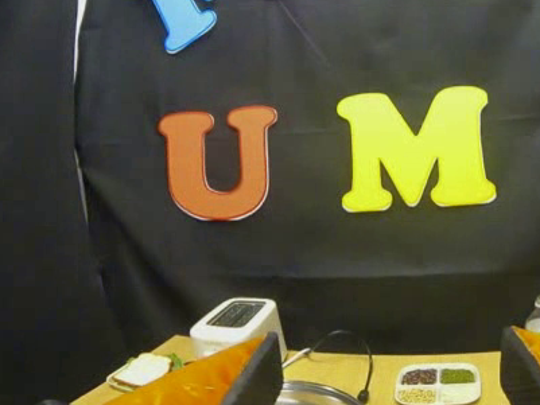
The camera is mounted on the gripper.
Do you think the sandwich near x=140, y=372 or the snack tray near x=438, y=385 is closer to the camera?
Answer:
Of the two, the sandwich near x=140, y=372 and the snack tray near x=438, y=385, the one nearest the camera is the snack tray.
Check whether the distance from the camera to the white toaster near x=236, y=323 is below 100 cm. Answer yes or no.
Answer:
yes
Is the point at x=539, y=385 more in the foreground than the point at x=108, y=232? Answer yes or no.
Answer:
yes
Depth reading at the point at x=189, y=160 in centimeters?
Answer:
The camera is separated from the point at x=189, y=160 by 111.3 cm.
